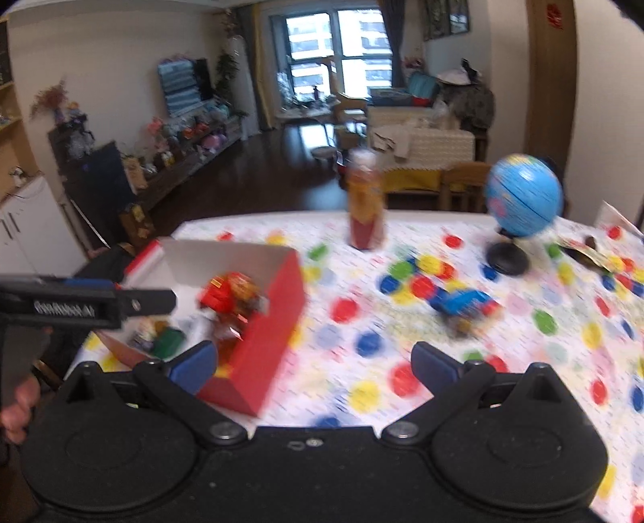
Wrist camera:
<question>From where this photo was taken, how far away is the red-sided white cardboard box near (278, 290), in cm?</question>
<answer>36.8 cm.</answer>
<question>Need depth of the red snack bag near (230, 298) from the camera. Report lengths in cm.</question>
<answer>41.1 cm.</answer>
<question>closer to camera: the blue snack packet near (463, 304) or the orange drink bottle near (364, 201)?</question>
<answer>The blue snack packet.</answer>
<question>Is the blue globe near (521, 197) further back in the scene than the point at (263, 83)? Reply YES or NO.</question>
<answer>NO.</answer>
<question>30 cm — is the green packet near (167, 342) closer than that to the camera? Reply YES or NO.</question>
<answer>NO.</answer>
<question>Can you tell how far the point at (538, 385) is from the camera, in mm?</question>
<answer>69 mm.</answer>
